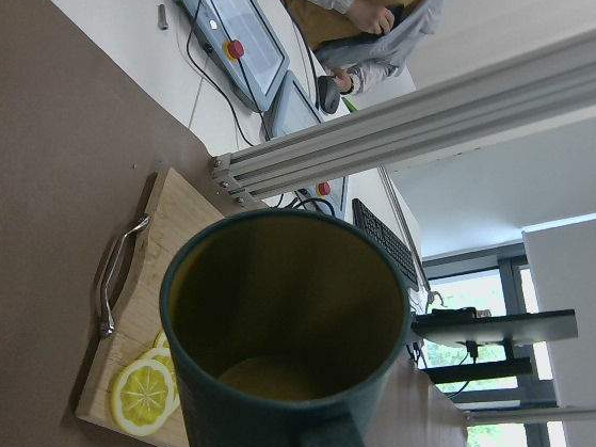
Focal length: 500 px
Input: At what distance from the camera does the point at (x=327, y=142) appear, in millimetres? Reply in plain English.
Output: Seen from the camera, the point at (x=327, y=142) lies at a depth of 516 mm.
Input: how far is the point at (x=256, y=43) from the point at (x=327, y=142) in real life
(in millimetres) Reply in plain English.
Output: The distance of the point at (x=327, y=142) from the point at (x=256, y=43) is about 501 mm.
Input: Which one's further back, the point at (x=359, y=217) or the point at (x=256, y=43)? Reply in plain English.
Output: Of the pair the point at (x=359, y=217) and the point at (x=256, y=43), the one farther out is the point at (x=359, y=217).
Input: The point at (x=5, y=240) or the point at (x=98, y=72), which one's closer? Reply in plain English.
Output: Of the two, the point at (x=98, y=72) and the point at (x=5, y=240), the one nearest the camera is the point at (x=5, y=240).
Input: How far is the point at (x=206, y=366) from me, looking through this camera, in millimetres? Reply in plain English.
Output: The point at (x=206, y=366) lies at roughly 215 mm from the camera.
Input: Depth to the point at (x=356, y=155), please. (in millimetres) Reply in plain English.
Output: Along the camera's viewing axis, the point at (x=356, y=155) is 522 mm out.
Input: What distance separates the point at (x=356, y=155) from the point at (x=359, y=217), in millimetres? Reply in plain English.
Output: The distance from the point at (x=356, y=155) to the point at (x=359, y=217) is 757 mm.
